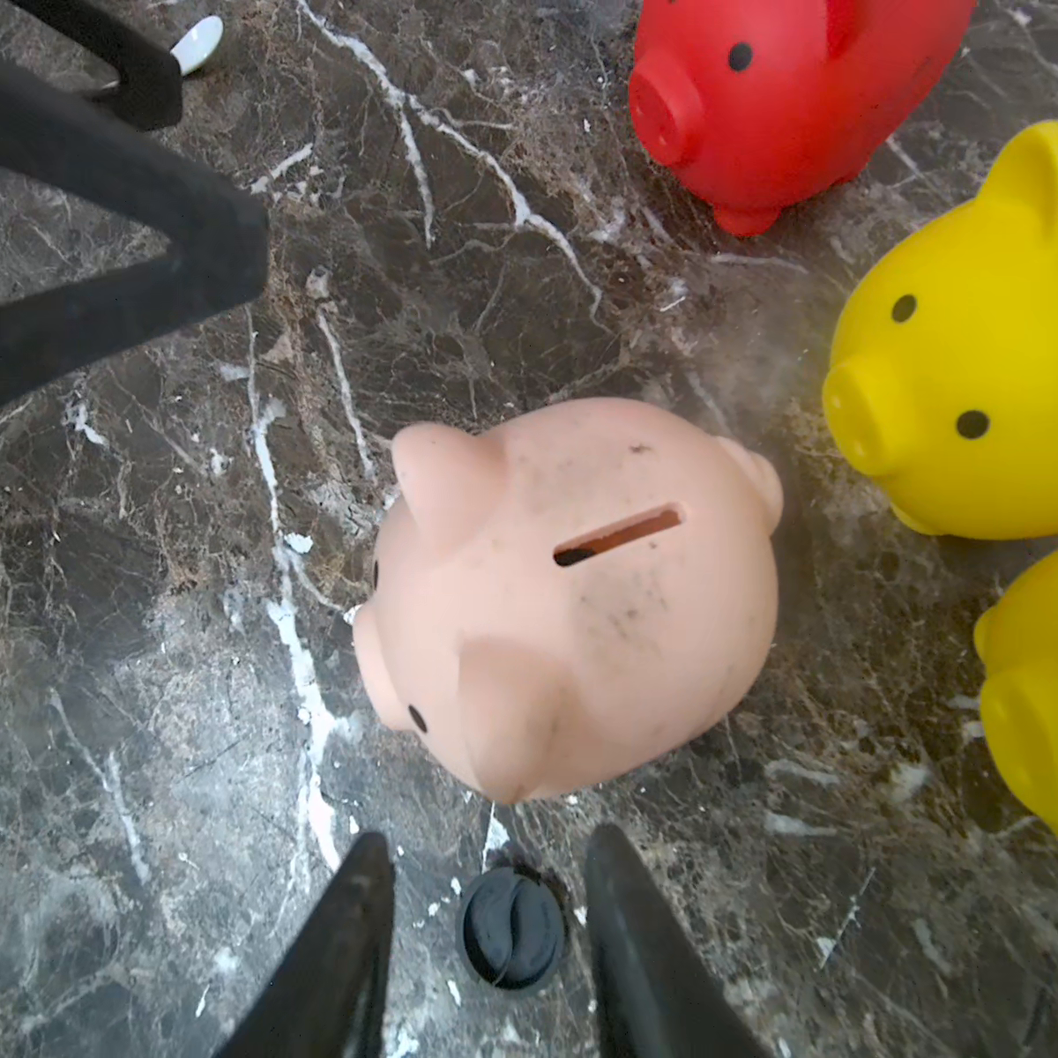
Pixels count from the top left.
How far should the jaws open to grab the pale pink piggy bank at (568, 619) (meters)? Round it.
0.10
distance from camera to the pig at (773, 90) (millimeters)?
196
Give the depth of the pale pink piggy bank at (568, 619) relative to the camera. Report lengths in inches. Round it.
5
